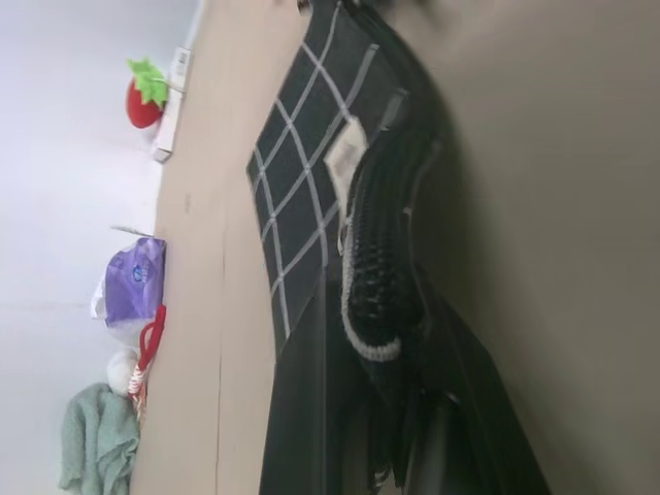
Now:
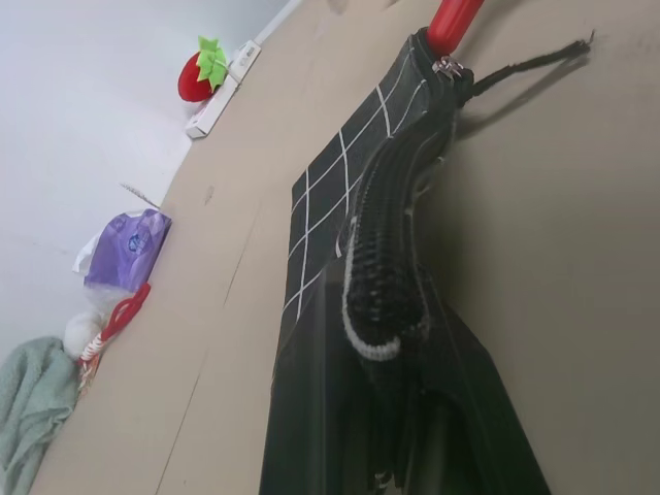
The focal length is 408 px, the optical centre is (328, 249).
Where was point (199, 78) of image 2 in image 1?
[144, 101]
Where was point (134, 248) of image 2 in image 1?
[139, 278]
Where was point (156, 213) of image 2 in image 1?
[148, 240]
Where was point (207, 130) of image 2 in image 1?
[170, 148]
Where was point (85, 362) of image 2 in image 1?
[134, 395]
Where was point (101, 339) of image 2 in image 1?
[140, 369]
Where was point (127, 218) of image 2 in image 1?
[124, 254]
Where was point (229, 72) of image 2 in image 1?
[170, 85]
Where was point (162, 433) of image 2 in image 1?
[208, 422]
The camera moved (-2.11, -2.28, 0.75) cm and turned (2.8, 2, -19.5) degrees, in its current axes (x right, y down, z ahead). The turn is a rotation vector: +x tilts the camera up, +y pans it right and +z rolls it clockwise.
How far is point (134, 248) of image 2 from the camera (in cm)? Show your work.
Match in image 1: (139, 278)
Lens distortion: small
Without the rotation = (139, 278) rotated by (-2.8, -2, 19.5) degrees = (119, 230)
Shift in y = 230 - 248 = -18 px
Pixels from centre = 230 - 249 = -19 px
Depth = (focal length * move down - pixels from centre * move ahead) / shift = (408 * (-2.28) - (-19) * 0.75) / (-18) = (-930.24 - (-14.25)) / (-18) = -915.99 / (-18) = 50.9 cm
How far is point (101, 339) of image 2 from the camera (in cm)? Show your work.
Match in image 1: (140, 369)
Lens distortion: small
Without the rotation = (140, 369) rotated by (-2.8, -2, 19.5) degrees = (87, 318)
Shift in y = 318 - 339 = -21 px
Pixels from centre = 318 - 249 = 69 px
Depth = (focal length * move down - pixels from centre * move ahead) / shift = (408 * (-2.28) - 69 * 0.75) / (-21) = (-930.24 - 51.75) / (-21) = -981.99 / (-21) = 46.8 cm
